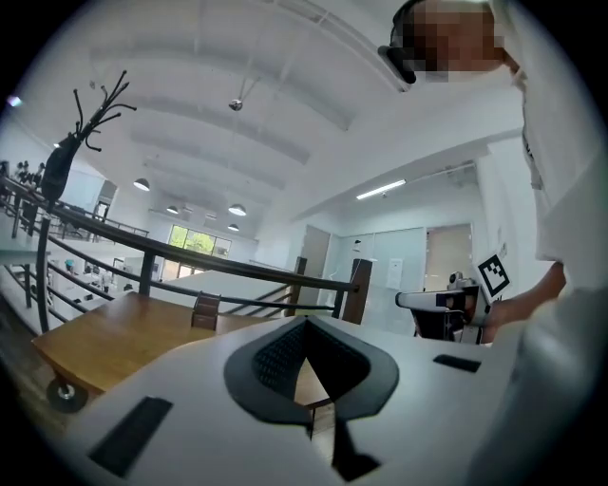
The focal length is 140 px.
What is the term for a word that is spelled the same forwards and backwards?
A palindrome
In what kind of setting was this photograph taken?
An indoor space with an upper level
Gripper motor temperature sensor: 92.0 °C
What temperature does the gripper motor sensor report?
92.0 °C
From the camera, how far is the dark railing located at x=189, y=258? In meters, please. Digits only.
0.69
How far would I have to move to get from the dark railing located at x=189, y=258 to the small brown wooden rack located at x=205, y=310 in a straight line? In meters, please. Digits only.
0.36
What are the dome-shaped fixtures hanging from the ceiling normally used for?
Lighting the room
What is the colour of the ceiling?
The ceiling is white.
